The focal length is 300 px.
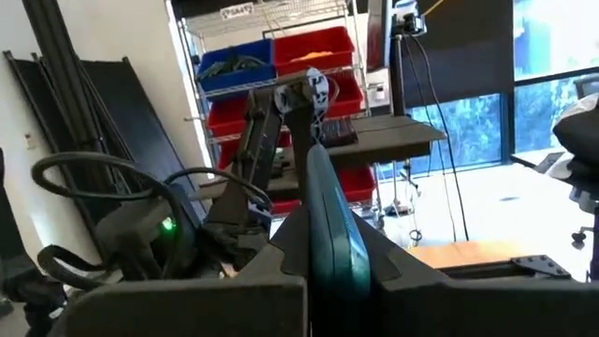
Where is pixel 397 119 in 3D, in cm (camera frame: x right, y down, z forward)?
(40.4, -20.1, 124.6)

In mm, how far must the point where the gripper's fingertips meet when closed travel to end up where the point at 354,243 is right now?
40

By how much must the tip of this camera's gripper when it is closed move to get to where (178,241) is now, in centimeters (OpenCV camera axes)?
(-11.7, 4.6, 15.7)

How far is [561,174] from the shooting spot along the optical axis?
39.02 inches

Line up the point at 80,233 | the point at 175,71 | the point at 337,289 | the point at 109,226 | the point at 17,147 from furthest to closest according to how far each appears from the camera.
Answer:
the point at 175,71
the point at 80,233
the point at 17,147
the point at 109,226
the point at 337,289

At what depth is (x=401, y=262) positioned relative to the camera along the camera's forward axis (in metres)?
0.07

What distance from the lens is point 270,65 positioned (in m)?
2.44

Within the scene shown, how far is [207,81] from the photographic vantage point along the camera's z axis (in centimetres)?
245.8

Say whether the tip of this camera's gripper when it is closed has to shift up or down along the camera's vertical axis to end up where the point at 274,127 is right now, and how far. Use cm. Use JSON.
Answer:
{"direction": "up", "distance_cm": 7.2}

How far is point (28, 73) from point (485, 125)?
4083 millimetres

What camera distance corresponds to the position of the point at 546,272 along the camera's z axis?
19.97 inches

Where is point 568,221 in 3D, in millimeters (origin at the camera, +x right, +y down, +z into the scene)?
(1958, 387, 2183)

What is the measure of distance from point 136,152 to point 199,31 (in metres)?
1.20

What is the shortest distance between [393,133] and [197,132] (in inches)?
94.57

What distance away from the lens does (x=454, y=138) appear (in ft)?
10.71

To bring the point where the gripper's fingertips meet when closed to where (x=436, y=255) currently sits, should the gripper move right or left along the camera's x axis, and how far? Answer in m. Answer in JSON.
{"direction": "right", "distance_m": 0.282}

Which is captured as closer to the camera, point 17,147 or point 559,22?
point 17,147

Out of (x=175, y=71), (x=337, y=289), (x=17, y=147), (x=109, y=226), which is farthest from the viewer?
(x=175, y=71)

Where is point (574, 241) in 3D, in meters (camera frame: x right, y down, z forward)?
(1.787, 0.474, 1.952)

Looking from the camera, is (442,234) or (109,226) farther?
(442,234)

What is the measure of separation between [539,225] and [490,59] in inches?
69.95

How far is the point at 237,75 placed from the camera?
2471mm

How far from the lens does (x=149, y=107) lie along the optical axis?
2920 mm

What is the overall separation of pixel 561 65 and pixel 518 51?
0.43 m

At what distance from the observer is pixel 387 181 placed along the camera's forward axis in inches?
127.32

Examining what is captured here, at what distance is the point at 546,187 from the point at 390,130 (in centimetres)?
258.6

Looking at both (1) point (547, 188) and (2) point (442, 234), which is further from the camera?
(1) point (547, 188)
